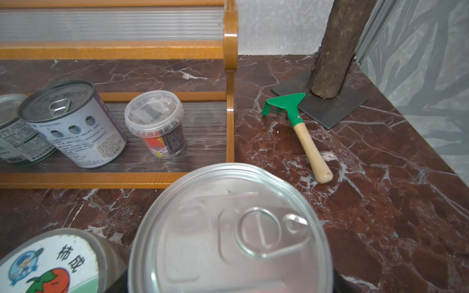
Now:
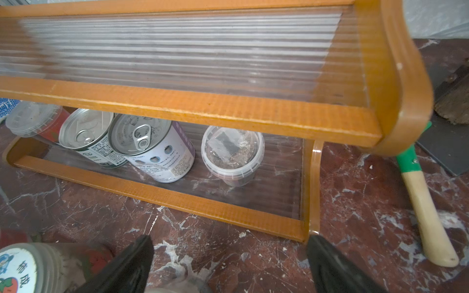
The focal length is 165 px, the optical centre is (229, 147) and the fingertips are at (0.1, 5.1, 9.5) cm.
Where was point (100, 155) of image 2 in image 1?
[8, 145]
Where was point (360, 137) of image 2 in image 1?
[213, 50]
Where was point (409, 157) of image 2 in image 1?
[294, 114]
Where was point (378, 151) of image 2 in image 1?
[226, 61]
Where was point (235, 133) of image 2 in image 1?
[158, 102]
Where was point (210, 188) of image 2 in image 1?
[144, 169]
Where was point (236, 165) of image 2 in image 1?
[157, 122]
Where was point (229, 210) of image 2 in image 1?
[160, 176]
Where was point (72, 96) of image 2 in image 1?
out of view
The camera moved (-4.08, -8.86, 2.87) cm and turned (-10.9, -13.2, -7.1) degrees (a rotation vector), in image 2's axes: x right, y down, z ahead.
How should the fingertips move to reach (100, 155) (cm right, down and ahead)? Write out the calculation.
Match in image 1: (8, 145)
Lens distortion: small
With the camera's turn undone = (8, 145) rotated by (10.9, 13.2, 7.1) degrees = (89, 97)
Disparity in y = 97 - 155 = -58 px
Pixels from centre = 97 - 147 = -50 px
Depth = (focal length * move down - pixels from centre * move ahead) / disparity = (165 * (-8.86) - (-50) * 2.87) / (-58) = (-1461.9 - (-143.5)) / (-58) = -1318.4 / (-58) = 22.7 cm
Right of the camera = (x - centre x) * depth / focal length = (100 - 229) * 22.7 / 165 = -17.7 cm
Down from the camera = (y - centre y) * depth / focal length = (155 - 147) * 22.7 / 165 = 1.1 cm
From the fingertips = (right, down, depth) - fingertips = (-17.7, 1.1, 22.7) - (0.1, 5.1, 9.5) = (-17.8, -4.0, 13.2) cm
Is that point where the fingertips would close? no
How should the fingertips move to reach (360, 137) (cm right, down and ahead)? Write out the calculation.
Match in image 1: (213, 50)
Lens distortion: small, but non-square pixels can throw off triangulation
Depth ≈ 8.3 cm
Right of the camera = (x - centre x) * depth / focal length = (360 - 229) * 8.3 / 165 = 6.6 cm
Down from the camera = (y - centre y) * depth / focal length = (137 - 147) * 8.3 / 165 = -0.5 cm
From the fingertips = (right, down, depth) - fingertips = (6.6, -0.5, 8.3) - (0.1, 5.1, 9.5) = (6.5, -5.6, -1.2) cm
Is that point where the fingertips would close? no
